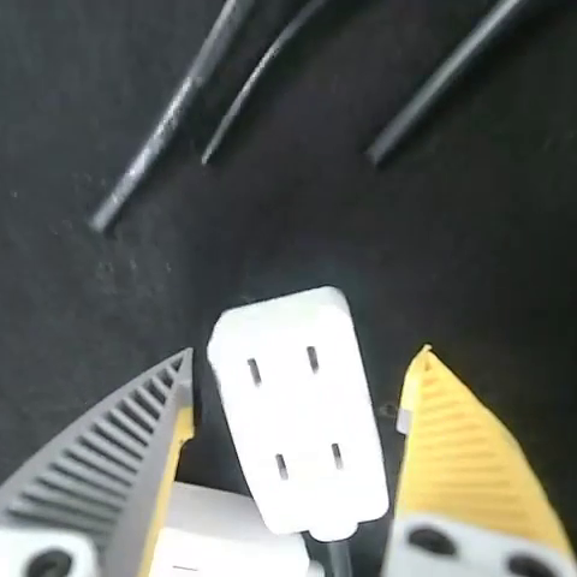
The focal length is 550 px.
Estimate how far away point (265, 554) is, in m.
0.120
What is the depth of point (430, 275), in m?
0.118
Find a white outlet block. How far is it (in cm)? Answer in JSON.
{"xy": [284, 355], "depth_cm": 10.3}
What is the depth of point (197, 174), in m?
0.115
